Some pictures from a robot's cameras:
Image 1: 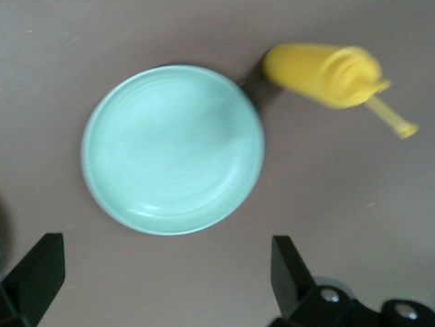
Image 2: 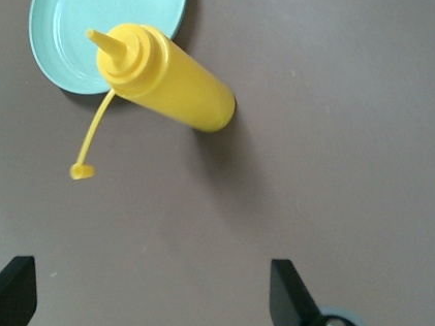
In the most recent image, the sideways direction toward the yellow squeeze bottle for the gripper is left.
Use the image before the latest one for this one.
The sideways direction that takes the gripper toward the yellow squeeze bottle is right.
